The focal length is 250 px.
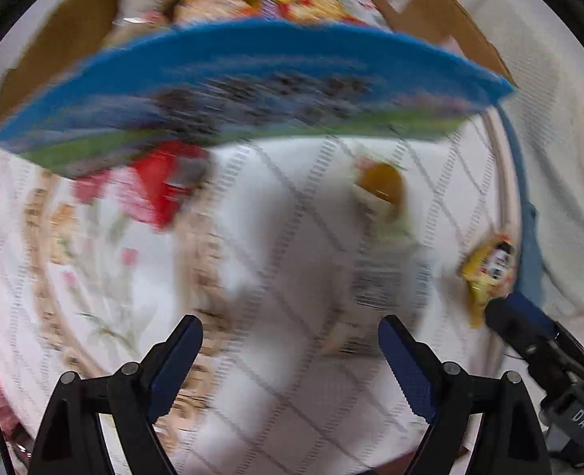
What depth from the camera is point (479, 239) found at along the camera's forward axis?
0.196 metres

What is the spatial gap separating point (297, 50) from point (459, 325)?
0.253 meters

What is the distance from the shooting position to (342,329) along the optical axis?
175 millimetres

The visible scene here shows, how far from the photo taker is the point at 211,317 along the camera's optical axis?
0.167 m

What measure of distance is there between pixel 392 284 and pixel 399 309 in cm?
2.3

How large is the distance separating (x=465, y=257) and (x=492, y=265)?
0.124 feet

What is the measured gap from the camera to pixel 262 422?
0.170 meters

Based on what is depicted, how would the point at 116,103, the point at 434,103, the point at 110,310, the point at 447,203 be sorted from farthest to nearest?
the point at 447,203 → the point at 110,310 → the point at 434,103 → the point at 116,103

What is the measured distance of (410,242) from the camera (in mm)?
184

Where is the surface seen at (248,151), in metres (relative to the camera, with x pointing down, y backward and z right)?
(-0.064, -0.173, -0.032)

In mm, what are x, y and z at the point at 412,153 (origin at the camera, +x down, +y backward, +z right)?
(-75, -191, 107)

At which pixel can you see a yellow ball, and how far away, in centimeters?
(382, 184), 18.1 centimeters

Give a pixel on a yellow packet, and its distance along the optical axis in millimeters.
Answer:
(488, 273), 186 millimeters

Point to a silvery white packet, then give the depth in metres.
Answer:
(384,285), 0.180 metres

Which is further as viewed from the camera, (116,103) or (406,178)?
(406,178)

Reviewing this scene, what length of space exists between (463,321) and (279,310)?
18.4cm

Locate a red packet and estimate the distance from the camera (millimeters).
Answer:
(167, 184), 163 millimeters

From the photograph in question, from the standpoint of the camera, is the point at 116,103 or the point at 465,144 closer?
the point at 116,103

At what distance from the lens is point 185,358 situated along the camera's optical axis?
8.7cm

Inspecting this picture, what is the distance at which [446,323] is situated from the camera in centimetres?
18.8

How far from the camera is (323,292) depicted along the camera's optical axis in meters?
0.173
